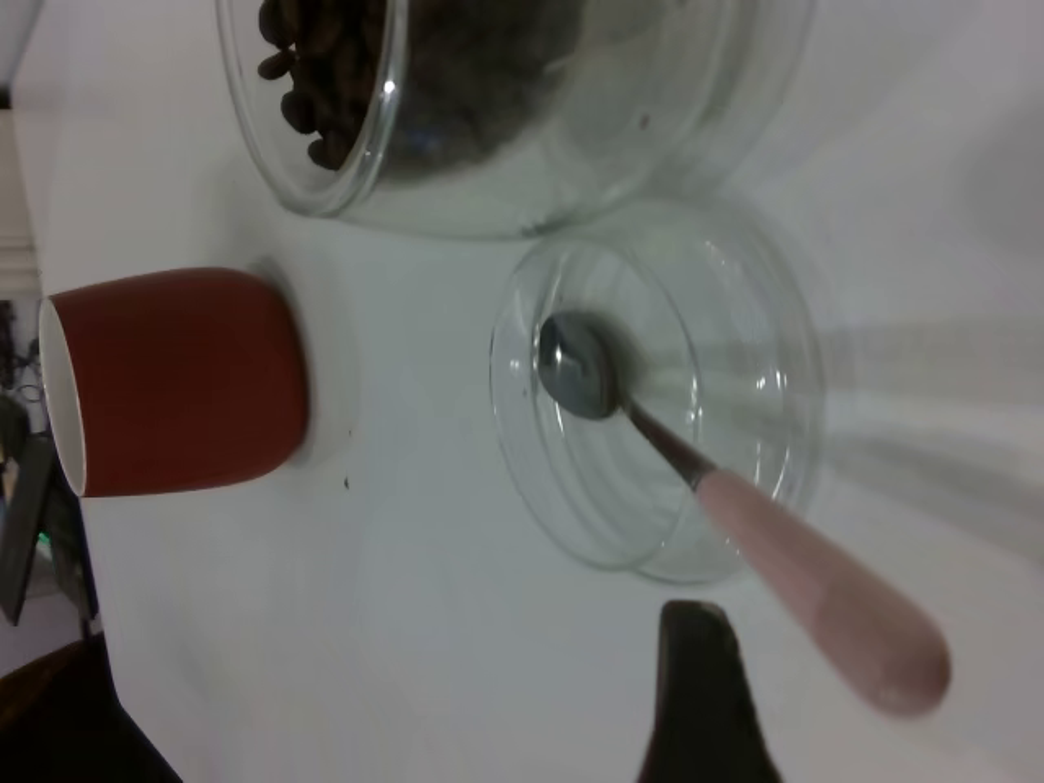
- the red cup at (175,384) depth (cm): 38.2
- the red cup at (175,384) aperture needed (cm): 11.1
